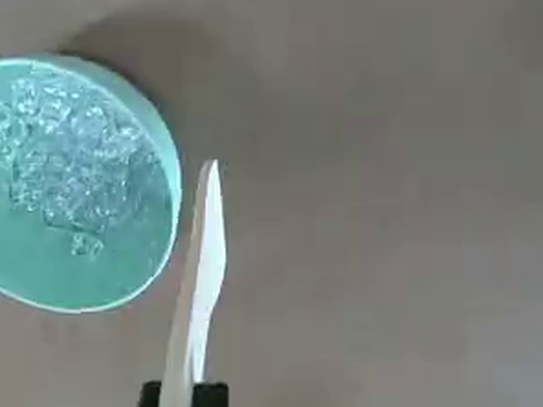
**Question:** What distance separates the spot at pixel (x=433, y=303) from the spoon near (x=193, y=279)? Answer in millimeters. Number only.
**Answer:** 438

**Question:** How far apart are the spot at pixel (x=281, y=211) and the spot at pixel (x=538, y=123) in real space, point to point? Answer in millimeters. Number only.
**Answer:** 202

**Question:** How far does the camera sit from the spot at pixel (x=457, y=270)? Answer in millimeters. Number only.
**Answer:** 573

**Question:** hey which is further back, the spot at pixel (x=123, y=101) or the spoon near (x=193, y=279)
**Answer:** spot at pixel (x=123, y=101)

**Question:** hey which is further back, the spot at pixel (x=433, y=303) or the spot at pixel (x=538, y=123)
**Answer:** spot at pixel (x=433, y=303)

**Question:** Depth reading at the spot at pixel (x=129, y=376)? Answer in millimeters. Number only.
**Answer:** 689

